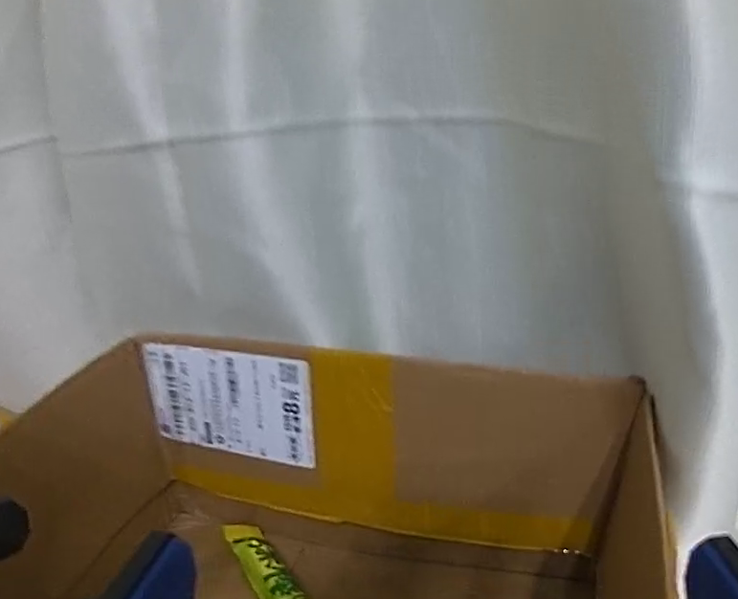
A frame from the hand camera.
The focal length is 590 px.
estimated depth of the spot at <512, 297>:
13 inches
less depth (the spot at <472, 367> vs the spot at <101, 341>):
the spot at <472, 367>
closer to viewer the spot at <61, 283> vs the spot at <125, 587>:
the spot at <125, 587>
